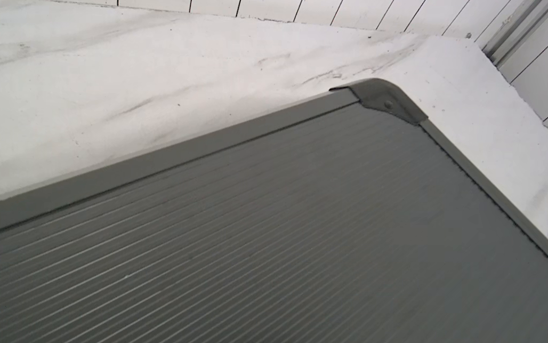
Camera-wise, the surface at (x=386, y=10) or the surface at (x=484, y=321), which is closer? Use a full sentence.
Between the surface at (x=386, y=10) and the surface at (x=484, y=321), the one more in the foreground is the surface at (x=484, y=321).
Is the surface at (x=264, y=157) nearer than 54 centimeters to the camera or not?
Yes.
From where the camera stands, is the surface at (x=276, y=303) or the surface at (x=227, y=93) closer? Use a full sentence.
For the surface at (x=276, y=303) versus the surface at (x=227, y=93), closer to the camera is the surface at (x=276, y=303).
